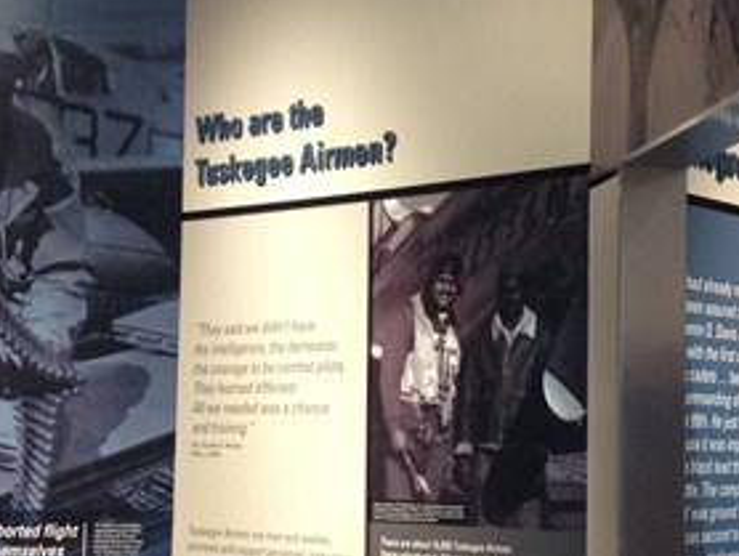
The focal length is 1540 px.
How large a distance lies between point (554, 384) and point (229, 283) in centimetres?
159

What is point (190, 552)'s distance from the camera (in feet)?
19.8

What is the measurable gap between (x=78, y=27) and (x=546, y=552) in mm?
2950

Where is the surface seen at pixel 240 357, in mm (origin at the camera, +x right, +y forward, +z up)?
(-492, 5931, -306)

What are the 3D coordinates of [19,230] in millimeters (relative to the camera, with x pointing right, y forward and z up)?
(-1399, 6262, 190)

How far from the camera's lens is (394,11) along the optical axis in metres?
5.56

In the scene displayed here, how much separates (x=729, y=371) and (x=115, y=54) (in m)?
2.79

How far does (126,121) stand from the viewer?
6303 mm

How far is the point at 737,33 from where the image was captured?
3.83 meters

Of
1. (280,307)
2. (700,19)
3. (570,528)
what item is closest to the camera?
(700,19)

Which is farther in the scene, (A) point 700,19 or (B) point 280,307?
(B) point 280,307

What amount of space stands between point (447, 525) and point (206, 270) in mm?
1564

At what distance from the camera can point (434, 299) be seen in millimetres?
5308

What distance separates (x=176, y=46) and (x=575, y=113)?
202cm

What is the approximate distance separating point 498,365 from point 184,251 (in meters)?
1.66

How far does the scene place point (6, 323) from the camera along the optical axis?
6.21m

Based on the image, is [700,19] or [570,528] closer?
[700,19]

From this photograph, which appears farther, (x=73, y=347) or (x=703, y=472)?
(x=73, y=347)

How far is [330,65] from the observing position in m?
5.75

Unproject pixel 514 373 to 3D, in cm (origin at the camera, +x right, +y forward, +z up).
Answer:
(48, 506, -31)

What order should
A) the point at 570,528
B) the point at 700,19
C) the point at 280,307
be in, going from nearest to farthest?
the point at 700,19 < the point at 570,528 < the point at 280,307

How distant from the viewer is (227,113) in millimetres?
6126

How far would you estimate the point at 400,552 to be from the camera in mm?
5303
